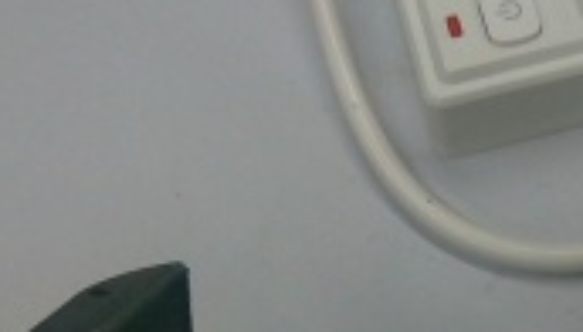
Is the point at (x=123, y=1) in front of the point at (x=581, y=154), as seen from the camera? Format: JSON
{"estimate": false}
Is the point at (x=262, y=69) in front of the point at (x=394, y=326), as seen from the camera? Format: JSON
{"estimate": false}
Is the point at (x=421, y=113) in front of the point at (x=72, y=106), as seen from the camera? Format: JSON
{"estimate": true}
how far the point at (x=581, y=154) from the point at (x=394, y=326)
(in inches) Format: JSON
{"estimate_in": 2.5}
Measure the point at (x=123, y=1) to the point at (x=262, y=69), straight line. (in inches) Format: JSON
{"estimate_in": 2.2}
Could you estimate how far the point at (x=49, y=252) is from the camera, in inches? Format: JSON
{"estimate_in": 8.3}
